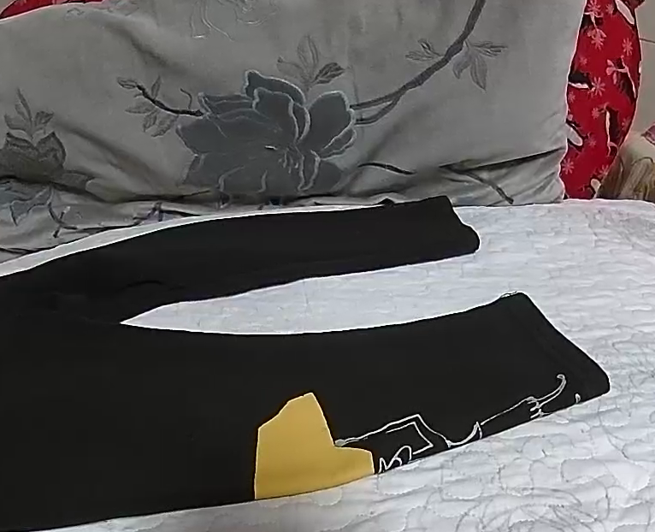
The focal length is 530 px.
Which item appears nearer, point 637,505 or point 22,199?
point 637,505

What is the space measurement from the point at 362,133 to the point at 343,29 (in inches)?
3.90

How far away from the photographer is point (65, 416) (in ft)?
0.924

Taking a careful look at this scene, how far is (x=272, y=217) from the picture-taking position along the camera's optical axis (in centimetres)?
45.2

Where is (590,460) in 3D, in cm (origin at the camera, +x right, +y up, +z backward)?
(13.9, -9.8, -23.7)

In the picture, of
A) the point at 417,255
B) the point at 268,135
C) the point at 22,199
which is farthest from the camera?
the point at 22,199

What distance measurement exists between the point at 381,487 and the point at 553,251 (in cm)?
26.8

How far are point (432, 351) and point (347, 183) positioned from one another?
0.792 ft

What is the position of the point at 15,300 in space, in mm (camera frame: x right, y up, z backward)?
(-247, -11, -365)

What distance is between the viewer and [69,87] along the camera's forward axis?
435 mm

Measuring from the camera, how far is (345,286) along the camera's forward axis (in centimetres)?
38.2

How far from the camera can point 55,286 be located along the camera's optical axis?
1.227 ft

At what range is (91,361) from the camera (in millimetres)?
317

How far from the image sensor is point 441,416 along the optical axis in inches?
10.59

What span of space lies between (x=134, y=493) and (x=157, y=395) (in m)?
0.065

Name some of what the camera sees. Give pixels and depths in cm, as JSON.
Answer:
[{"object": "pants", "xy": [119, 414], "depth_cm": 28.3}]

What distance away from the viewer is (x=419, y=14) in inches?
16.30

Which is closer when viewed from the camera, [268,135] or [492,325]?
[492,325]
